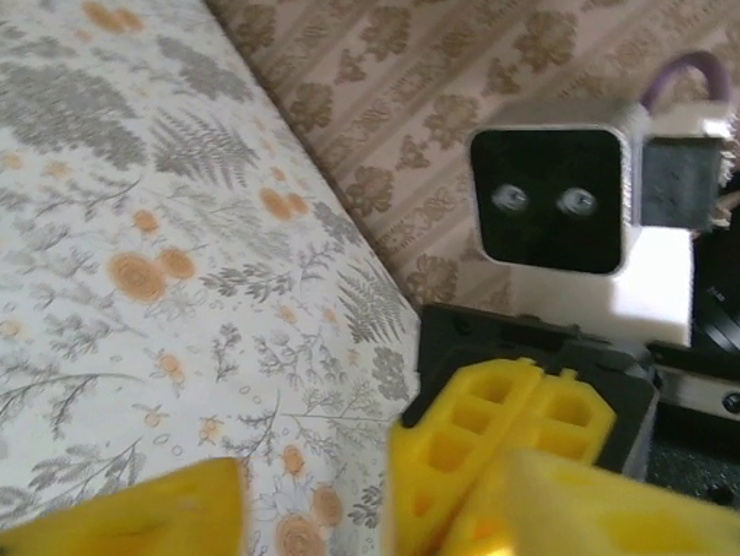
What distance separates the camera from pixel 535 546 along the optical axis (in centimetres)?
8.0

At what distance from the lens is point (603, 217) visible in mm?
142

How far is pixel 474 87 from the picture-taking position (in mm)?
660

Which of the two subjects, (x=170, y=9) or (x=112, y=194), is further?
(x=170, y=9)

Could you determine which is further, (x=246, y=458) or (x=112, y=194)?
(x=112, y=194)

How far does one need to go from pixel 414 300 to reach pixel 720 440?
0.581 meters

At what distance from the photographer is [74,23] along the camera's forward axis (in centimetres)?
48.7

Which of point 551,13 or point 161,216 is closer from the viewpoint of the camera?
point 161,216

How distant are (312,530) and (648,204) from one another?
306 millimetres

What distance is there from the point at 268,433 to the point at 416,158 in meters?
0.426

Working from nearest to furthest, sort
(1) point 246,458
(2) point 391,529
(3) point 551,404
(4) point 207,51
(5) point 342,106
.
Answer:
1. (2) point 391,529
2. (3) point 551,404
3. (1) point 246,458
4. (4) point 207,51
5. (5) point 342,106

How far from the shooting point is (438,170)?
692mm

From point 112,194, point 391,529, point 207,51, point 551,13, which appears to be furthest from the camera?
point 207,51

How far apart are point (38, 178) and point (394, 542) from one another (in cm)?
35.3

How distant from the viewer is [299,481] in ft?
1.248

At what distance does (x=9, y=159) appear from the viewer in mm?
350

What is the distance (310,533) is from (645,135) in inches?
12.49

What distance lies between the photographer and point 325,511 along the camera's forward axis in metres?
0.382

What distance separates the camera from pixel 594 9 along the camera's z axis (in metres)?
0.596

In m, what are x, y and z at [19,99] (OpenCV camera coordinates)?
(-0.244, -0.125, 0.386)

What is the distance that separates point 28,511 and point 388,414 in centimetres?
31.1

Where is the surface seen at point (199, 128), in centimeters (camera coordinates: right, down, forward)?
(-16.7, -14.6, 54.6)

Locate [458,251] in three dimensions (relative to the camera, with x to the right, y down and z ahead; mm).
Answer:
(108, -33, 696)
